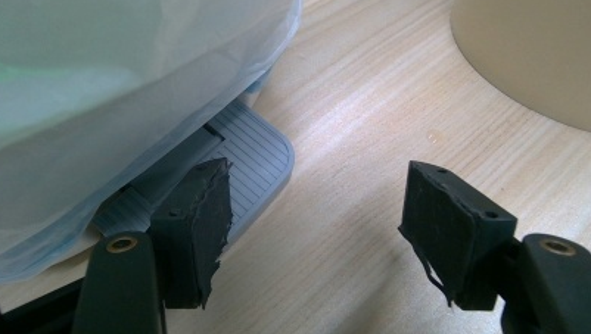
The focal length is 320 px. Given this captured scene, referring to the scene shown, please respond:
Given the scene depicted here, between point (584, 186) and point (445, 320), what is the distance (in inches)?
3.21

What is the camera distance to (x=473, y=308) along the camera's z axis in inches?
2.75

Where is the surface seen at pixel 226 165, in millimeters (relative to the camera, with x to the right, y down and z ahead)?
(-21, 0, 96)

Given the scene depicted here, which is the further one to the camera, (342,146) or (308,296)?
(342,146)

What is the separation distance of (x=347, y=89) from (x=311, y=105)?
0.77 inches

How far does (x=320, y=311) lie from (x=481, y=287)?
0.177ft

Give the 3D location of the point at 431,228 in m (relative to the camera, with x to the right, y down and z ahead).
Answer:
(0.034, 0.016, 0.081)

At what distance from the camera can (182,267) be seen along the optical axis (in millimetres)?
66

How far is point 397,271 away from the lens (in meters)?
0.112

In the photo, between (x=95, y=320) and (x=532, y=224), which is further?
(x=532, y=224)

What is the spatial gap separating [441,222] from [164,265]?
2.49 inches

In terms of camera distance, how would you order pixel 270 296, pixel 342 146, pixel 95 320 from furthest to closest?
1. pixel 342 146
2. pixel 270 296
3. pixel 95 320

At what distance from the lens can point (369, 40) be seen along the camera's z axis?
0.170 m

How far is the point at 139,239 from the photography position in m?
0.064

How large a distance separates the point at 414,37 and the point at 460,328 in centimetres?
13.9

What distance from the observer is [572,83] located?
0.143 m

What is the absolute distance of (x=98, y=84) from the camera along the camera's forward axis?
66 millimetres

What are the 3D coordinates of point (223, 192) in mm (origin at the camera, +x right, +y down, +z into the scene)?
(-20, 7, 89)

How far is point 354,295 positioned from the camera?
0.354ft

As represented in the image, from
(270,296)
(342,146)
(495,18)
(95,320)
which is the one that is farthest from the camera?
(495,18)

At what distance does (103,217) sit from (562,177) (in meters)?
0.171

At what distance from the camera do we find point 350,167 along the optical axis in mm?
132

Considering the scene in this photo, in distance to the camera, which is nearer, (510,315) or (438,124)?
(510,315)
